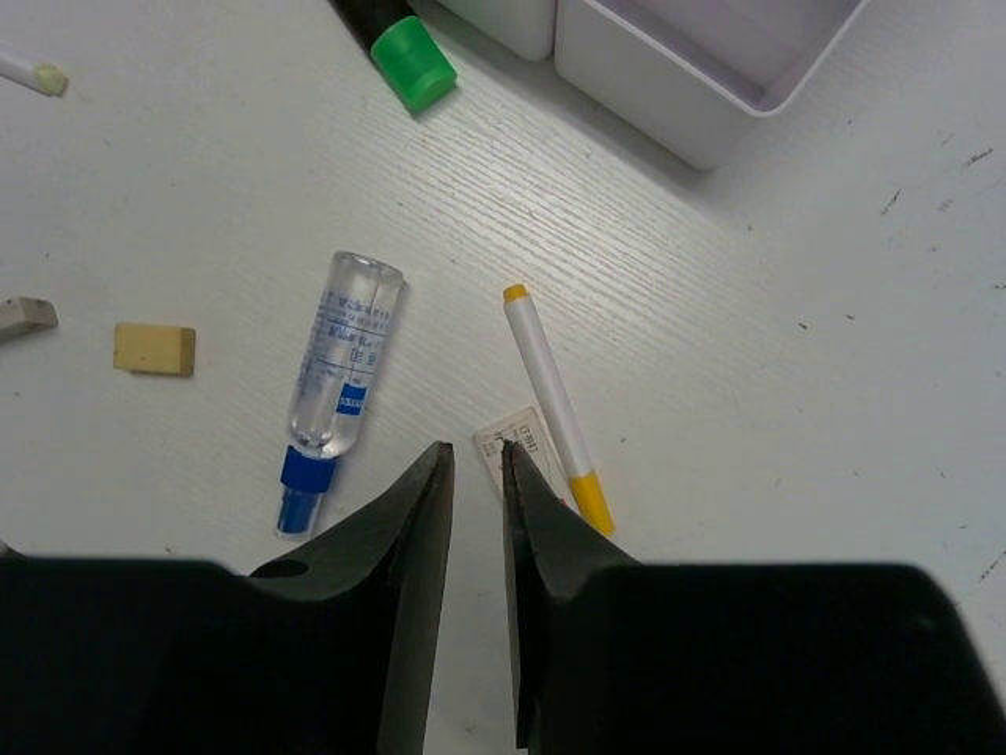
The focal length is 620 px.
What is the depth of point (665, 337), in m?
0.29
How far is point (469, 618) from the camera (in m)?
0.29
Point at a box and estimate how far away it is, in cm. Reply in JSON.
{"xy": [676, 98], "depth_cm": 23.8}
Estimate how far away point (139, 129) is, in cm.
29.3
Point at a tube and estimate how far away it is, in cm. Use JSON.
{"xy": [343, 354], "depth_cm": 26.5}
